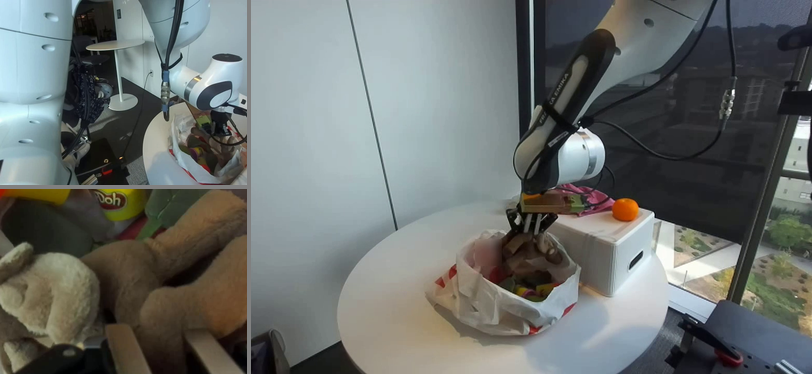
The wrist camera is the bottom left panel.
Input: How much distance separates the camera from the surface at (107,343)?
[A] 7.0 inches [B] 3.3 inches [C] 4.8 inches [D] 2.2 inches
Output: [C]
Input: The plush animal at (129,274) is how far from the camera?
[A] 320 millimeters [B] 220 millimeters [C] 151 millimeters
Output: [C]
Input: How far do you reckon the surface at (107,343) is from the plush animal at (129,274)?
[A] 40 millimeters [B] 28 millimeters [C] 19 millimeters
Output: [A]
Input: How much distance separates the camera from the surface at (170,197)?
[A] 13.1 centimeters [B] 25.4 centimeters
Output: [B]
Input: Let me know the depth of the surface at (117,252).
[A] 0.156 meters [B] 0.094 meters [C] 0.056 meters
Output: [A]
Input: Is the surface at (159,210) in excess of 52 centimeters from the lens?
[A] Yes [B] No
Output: [B]
